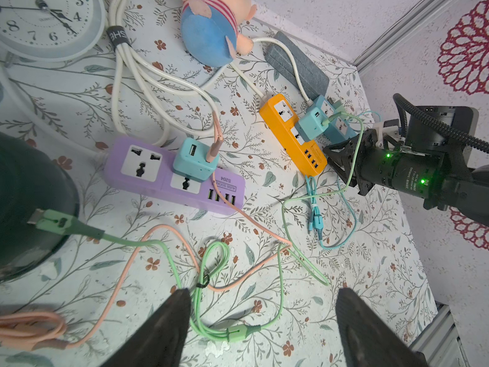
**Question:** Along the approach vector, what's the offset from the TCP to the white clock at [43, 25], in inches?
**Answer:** 6.8 in.

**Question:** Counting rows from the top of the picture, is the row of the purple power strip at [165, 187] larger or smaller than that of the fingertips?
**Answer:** Smaller.

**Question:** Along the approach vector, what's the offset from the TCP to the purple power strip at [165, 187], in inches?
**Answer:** 5.6 in.

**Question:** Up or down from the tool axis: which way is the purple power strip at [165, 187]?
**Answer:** Down.

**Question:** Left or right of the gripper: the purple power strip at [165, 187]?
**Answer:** Left.

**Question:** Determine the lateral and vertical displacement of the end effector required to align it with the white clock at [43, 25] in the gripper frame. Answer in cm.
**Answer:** Left 21.0 cm / up 12.3 cm.

